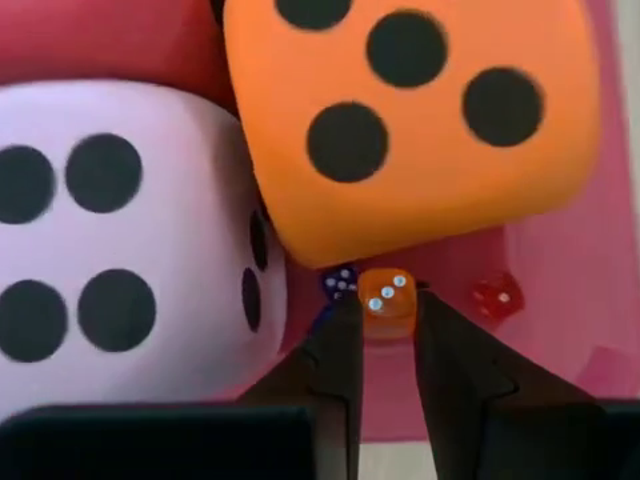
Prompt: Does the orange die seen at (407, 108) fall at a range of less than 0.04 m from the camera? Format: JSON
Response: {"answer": false}

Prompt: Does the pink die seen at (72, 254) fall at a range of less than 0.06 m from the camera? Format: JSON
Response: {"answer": false}

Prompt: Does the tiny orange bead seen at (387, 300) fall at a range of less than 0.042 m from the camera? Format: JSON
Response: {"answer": false}

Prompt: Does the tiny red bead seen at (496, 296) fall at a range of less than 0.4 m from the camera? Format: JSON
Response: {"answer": true}

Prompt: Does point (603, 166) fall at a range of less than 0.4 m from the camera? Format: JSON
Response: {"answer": true}

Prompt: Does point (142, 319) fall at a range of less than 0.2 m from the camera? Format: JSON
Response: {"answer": true}

